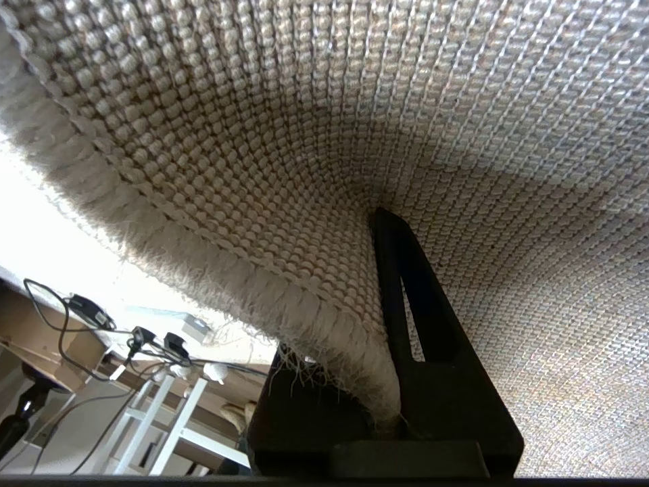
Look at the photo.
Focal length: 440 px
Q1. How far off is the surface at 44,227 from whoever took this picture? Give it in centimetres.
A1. Maybe 57 centimetres.

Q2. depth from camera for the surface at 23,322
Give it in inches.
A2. The surface at 23,322 sits about 38 inches away.

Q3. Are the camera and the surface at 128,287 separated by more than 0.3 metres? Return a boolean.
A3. True

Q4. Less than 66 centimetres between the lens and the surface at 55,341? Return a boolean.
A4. False

